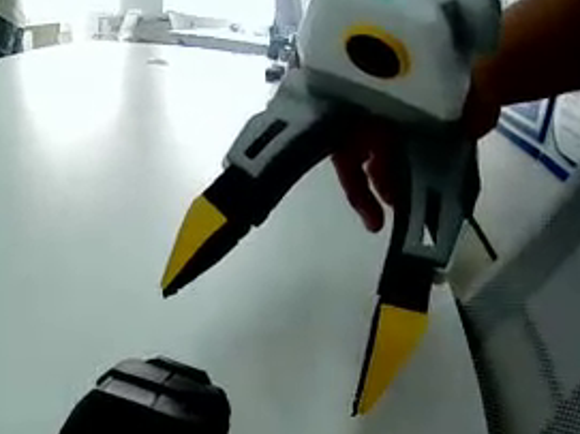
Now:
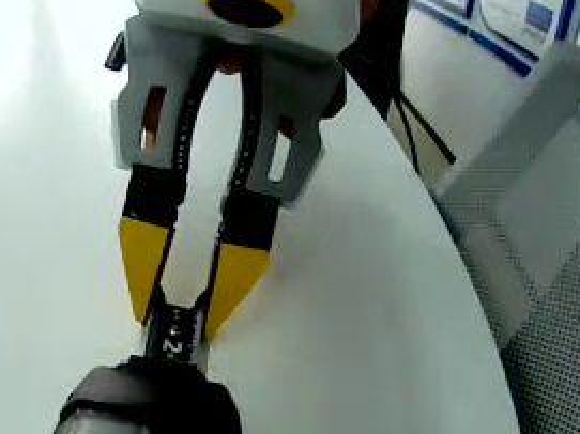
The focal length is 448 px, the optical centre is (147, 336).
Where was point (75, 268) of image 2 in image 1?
[140, 312]
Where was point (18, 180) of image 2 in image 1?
[103, 233]
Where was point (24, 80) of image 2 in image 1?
[122, 149]
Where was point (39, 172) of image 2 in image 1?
[123, 230]
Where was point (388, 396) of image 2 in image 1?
out of view
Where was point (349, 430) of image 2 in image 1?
out of view
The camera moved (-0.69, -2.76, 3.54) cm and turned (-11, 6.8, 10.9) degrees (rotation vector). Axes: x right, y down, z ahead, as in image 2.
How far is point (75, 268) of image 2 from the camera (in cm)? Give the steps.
In image 1: (140, 312)
Lens distortion: small
Corrected for the turn = (140, 312) rotated by (11, -6.8, -10.9) degrees = (73, 231)
Parallax in y = 231 - 268 = -37 px
Pixels from centre = 231 - 336 = -105 px
Depth = (focal length * move down - pixels from centre * move ahead) / parallax = (448 * (-2.76) - (-105) * 3.54) / (-37) = (-1236.48 - (-371.7)) / (-37) = -864.78 / (-37) = 23.4 cm
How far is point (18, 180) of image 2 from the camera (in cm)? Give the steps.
In image 1: (103, 233)
Lens distortion: too large to triangulate
Estimated depth: about 29.4 cm
